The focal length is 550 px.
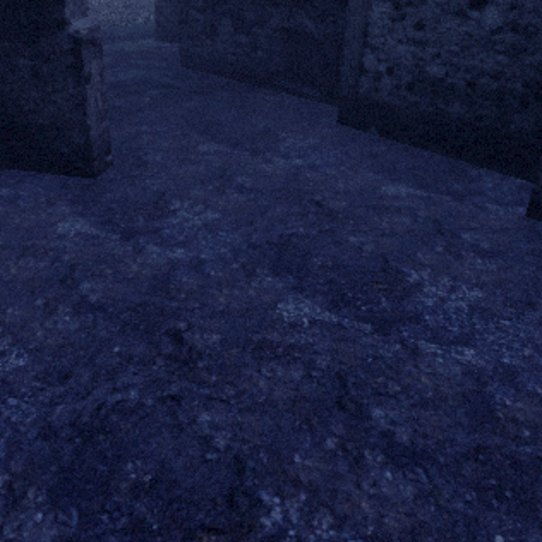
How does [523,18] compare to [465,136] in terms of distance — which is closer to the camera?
[523,18]

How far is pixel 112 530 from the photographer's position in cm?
380

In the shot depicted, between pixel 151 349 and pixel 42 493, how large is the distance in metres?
1.62

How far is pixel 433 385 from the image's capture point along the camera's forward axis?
509cm

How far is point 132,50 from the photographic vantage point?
16.2 metres

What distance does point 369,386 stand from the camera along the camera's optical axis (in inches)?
198

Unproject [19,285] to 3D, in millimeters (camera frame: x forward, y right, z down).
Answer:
(5960, -2856, 152)

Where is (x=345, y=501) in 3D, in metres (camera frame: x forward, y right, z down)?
(4.12, 0.48, 1.57)

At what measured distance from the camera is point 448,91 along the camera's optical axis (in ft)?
29.3

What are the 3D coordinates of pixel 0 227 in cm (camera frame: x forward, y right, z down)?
(700, -366, -60)

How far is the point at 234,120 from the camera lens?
35.3ft

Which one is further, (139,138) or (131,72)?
(131,72)

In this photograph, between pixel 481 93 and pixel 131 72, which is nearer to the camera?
pixel 481 93

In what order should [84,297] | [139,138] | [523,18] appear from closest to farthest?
[84,297] < [523,18] < [139,138]

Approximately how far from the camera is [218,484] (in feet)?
13.6

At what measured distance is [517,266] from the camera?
22.0ft

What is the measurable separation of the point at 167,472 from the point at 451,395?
2466 mm

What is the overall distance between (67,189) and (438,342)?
18.4 ft

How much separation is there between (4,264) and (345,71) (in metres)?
7.00

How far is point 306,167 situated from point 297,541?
20.2ft

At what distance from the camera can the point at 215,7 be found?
12693mm

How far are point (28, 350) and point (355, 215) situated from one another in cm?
452

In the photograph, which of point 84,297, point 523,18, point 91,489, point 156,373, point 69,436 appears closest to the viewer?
point 91,489
